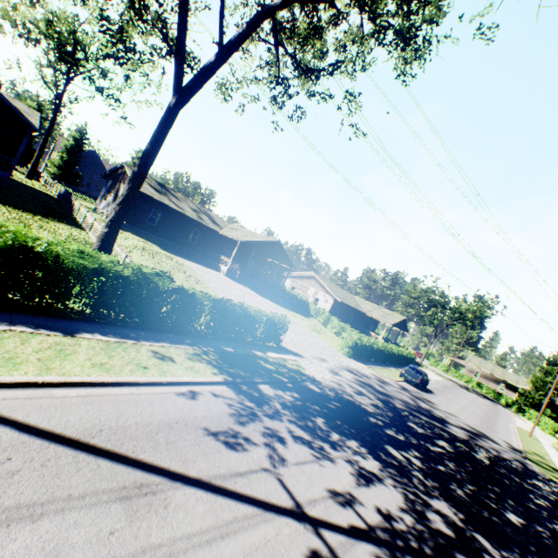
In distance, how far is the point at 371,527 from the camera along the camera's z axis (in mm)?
5867

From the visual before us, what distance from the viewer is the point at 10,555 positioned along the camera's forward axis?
3.00 metres

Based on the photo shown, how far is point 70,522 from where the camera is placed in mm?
3539

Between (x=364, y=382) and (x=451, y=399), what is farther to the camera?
(x=451, y=399)

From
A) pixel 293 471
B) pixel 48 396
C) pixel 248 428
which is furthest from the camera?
pixel 248 428

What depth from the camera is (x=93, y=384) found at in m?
6.20

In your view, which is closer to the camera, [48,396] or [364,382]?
[48,396]

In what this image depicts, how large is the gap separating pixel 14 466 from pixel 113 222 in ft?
28.7

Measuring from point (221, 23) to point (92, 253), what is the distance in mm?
8973

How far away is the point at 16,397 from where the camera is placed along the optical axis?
5.01 metres

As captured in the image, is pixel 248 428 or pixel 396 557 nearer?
pixel 396 557

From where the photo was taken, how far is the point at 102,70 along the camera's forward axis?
110ft

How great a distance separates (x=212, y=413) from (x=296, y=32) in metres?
15.9

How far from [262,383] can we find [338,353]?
593 inches

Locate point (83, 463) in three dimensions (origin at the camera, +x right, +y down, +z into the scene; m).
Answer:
(-3.07, 2.89, 4.37)

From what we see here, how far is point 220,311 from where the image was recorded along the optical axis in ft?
42.6

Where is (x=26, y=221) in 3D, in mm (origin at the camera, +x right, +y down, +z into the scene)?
(-13514, -3104, 14938)

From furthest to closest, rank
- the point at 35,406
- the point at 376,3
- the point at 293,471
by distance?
the point at 376,3 > the point at 293,471 > the point at 35,406

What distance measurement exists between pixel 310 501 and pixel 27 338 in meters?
7.36

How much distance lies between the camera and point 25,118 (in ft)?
58.4

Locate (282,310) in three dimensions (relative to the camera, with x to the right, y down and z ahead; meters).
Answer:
(0.32, 3.37, 29.58)

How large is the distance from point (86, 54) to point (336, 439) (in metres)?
45.6

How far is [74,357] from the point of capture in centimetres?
668
